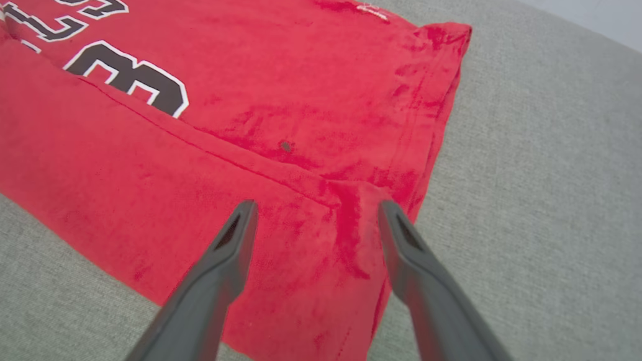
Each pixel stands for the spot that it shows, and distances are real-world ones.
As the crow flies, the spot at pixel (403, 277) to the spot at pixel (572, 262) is 15.6cm.
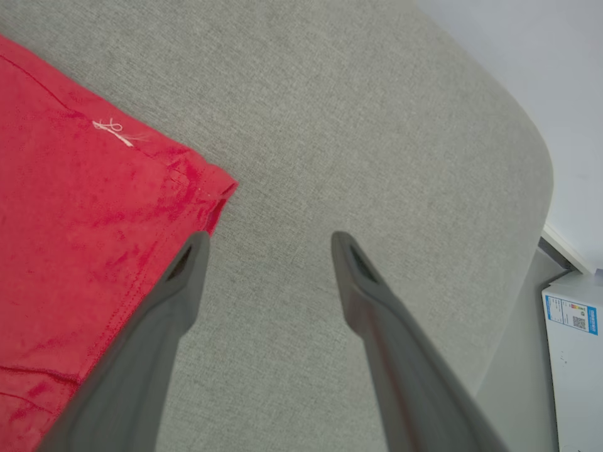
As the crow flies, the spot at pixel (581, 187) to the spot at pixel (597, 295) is 36.8cm.
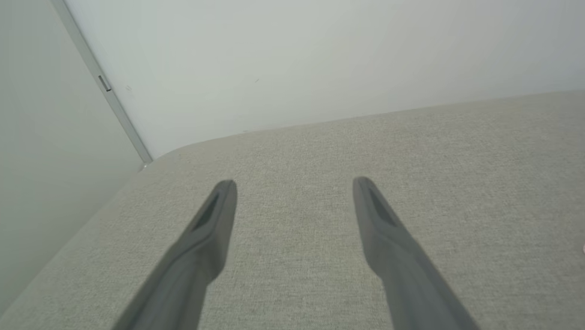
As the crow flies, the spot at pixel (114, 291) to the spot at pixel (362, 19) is 55.0cm.
